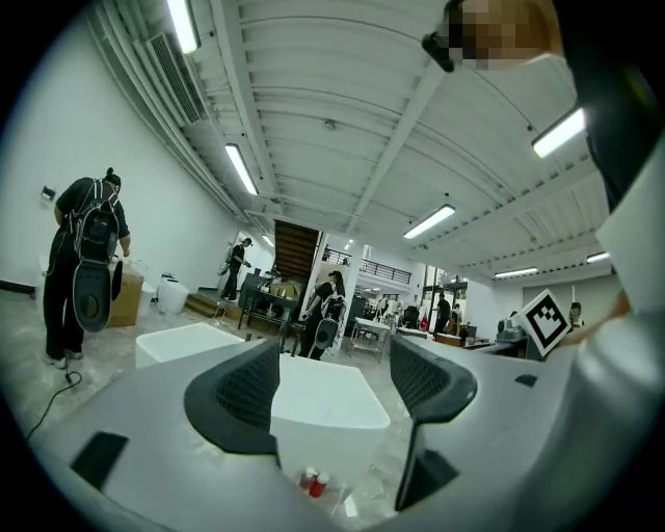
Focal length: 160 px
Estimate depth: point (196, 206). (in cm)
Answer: 255.1
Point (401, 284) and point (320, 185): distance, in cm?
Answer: 428.9
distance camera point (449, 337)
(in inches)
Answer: 135.0
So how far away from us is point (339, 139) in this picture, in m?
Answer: 1.582
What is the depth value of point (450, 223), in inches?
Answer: 97.0
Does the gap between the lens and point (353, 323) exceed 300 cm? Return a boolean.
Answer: true
